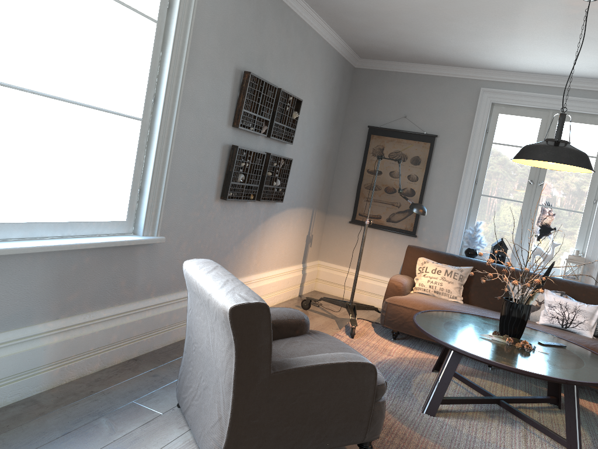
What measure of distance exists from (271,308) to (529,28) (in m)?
2.95

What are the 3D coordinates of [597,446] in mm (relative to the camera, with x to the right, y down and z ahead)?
(1829, 1384, 3177)

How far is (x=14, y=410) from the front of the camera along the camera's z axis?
2409 mm

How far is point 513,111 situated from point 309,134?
215 centimetres

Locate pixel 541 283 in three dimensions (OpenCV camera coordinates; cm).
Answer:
(143, 37, 304)

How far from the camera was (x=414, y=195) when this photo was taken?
18.8ft

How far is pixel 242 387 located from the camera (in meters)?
2.06

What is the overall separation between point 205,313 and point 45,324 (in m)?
0.89

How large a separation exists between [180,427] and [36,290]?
0.97 metres

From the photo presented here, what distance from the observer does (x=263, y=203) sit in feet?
15.0

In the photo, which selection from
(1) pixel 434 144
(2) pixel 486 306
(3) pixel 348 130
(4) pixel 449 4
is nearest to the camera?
(4) pixel 449 4

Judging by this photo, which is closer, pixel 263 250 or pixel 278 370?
pixel 278 370

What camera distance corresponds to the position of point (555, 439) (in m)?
3.05

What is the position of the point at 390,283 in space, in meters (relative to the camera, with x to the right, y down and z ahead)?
(0.83, 0.56, 4.71)

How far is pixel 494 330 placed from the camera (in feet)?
12.0

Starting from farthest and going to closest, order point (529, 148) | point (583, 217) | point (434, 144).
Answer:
point (434, 144), point (583, 217), point (529, 148)

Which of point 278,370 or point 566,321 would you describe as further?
point 566,321

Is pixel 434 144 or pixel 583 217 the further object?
pixel 434 144

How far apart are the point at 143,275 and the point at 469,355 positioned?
2.01 m

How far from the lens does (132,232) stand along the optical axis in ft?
10.3

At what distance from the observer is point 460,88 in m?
5.56

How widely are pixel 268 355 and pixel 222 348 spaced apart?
20 centimetres

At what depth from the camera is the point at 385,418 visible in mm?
3028
